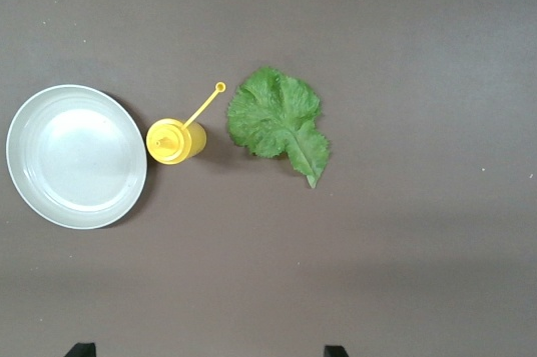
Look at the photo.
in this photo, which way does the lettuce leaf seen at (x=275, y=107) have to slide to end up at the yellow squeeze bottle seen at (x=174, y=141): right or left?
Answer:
Left
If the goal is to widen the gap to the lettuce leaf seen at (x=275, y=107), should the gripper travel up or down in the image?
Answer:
Down
